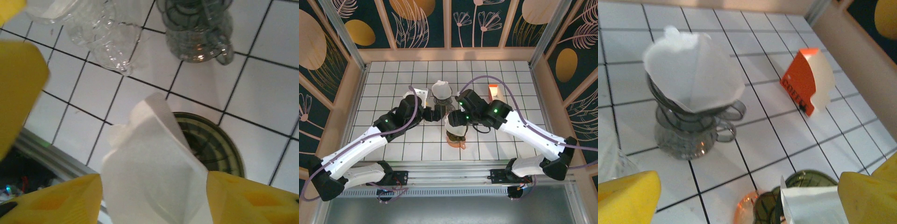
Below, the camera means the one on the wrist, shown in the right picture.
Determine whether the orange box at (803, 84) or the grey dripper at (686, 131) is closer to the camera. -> the grey dripper
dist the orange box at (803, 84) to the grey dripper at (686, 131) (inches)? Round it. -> 12 in or so.
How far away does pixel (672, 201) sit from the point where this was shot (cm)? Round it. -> It's roughly 29 cm from the lens.
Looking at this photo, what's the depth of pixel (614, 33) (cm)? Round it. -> Looks like 41 cm.
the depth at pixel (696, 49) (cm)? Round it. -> Looks like 23 cm.
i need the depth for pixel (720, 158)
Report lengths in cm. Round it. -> Depth: 35 cm.
